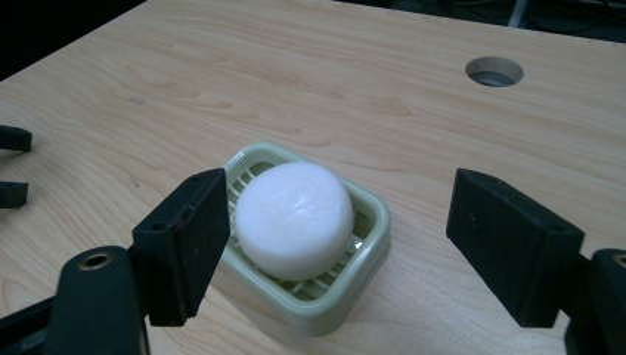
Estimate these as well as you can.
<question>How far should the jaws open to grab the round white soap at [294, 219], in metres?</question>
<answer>0.065</answer>
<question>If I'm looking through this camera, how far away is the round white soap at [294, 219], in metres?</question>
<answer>0.167</answer>
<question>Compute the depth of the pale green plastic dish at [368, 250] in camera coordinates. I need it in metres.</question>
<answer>0.172</answer>
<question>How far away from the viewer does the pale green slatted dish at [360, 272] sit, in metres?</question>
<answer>0.170</answer>
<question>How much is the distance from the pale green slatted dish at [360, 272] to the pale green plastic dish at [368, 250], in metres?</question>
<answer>0.012</answer>
